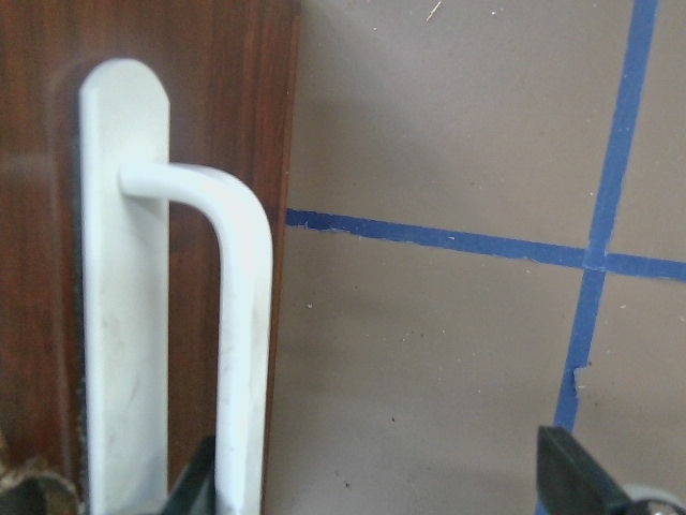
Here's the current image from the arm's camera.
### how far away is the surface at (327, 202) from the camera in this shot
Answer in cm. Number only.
26.7

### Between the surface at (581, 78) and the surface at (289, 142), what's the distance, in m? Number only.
0.143

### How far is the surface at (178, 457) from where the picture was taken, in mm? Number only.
163

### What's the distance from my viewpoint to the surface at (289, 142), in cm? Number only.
26.1

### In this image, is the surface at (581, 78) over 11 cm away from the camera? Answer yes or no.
Yes.

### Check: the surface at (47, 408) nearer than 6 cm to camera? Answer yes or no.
No.

